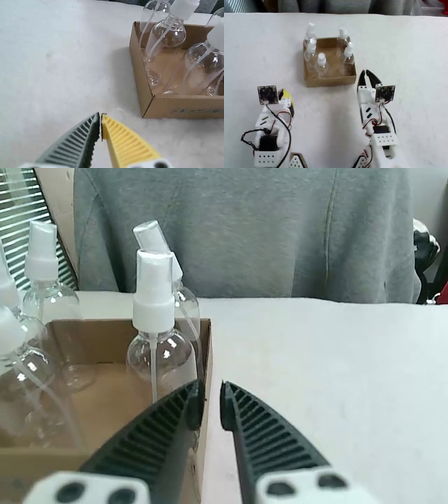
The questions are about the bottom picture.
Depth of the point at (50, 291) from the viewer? 24.7 centimeters
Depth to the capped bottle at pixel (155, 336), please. 18.8 centimeters
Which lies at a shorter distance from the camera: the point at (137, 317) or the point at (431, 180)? the point at (137, 317)
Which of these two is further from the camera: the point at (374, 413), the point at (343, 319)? the point at (343, 319)
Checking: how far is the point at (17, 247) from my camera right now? 102.9 centimeters
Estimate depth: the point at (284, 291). 46.6 centimeters
